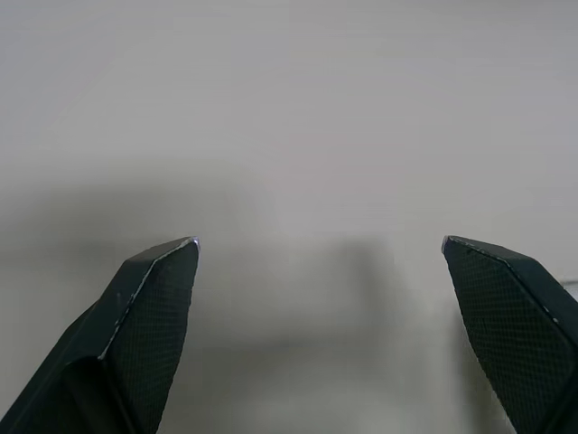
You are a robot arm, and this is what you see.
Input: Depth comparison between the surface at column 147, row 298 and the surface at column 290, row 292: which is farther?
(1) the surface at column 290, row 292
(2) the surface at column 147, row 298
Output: 1
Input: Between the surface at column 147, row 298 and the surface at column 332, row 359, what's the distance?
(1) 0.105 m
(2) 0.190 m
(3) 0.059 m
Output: 3
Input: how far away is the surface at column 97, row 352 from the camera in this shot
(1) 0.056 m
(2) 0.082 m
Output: 1
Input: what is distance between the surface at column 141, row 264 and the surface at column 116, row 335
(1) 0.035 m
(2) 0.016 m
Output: 2
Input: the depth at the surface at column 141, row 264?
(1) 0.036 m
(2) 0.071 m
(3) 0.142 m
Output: 2
